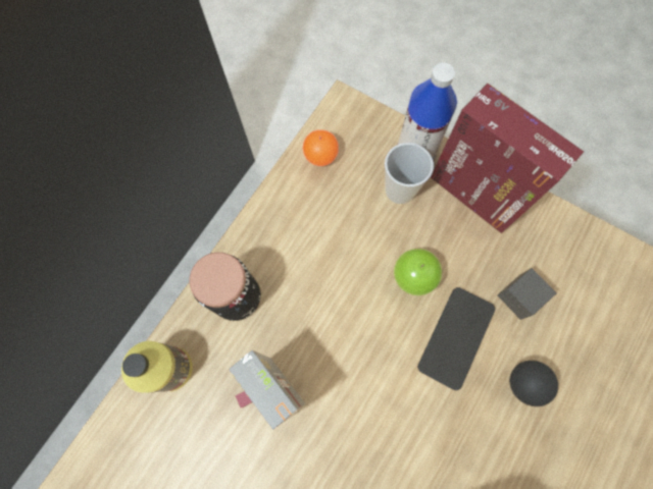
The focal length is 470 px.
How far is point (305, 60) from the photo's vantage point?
173.7 centimetres

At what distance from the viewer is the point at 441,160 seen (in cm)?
75.4

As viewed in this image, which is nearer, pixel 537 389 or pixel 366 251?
pixel 537 389

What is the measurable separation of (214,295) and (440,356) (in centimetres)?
35.8

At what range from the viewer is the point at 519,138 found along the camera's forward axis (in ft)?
1.993

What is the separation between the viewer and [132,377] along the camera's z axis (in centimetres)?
61.8

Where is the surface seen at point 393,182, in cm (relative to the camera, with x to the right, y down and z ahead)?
(10.4, -9.6, 72.5)

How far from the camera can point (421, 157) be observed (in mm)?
747

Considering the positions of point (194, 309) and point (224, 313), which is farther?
point (194, 309)

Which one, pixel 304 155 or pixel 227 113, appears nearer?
pixel 304 155

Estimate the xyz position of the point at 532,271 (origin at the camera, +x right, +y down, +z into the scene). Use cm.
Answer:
(31.6, 4.2, 72.0)

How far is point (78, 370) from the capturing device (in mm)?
1307

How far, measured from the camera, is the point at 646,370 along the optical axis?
72.6 cm

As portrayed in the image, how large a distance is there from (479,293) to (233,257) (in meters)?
0.401

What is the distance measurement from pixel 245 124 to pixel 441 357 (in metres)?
1.205

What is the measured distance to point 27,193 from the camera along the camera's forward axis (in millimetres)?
819

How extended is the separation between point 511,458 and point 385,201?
44.6 centimetres
